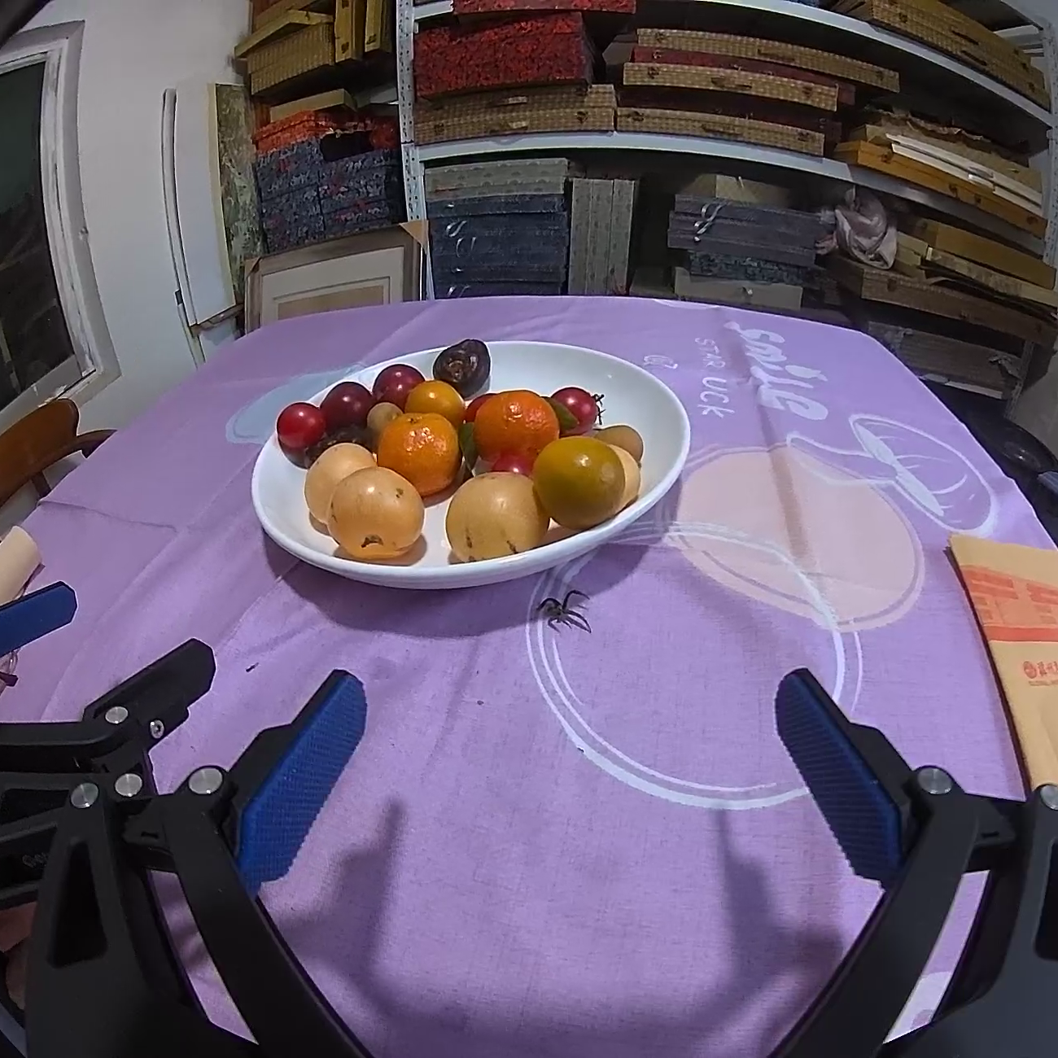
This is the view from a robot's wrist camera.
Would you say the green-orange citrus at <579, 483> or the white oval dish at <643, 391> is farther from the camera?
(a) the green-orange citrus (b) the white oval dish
b
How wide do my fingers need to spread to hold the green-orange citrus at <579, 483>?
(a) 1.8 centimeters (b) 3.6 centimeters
b
